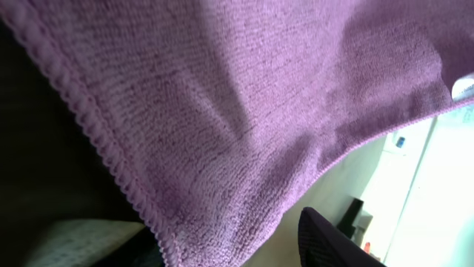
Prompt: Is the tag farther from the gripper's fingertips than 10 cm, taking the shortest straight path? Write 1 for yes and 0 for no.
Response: 1

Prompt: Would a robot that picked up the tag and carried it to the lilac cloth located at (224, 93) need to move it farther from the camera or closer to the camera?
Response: closer

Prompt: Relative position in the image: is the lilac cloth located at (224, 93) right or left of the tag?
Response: left

